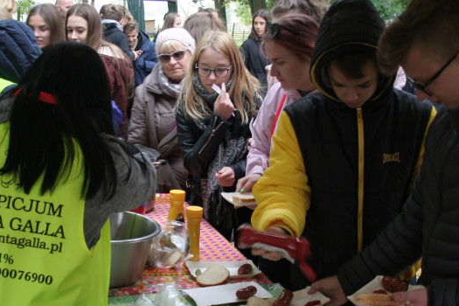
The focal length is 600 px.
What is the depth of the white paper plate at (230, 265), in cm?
252.9
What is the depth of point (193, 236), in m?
2.672
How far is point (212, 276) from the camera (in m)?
2.418
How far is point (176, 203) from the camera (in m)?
2.857
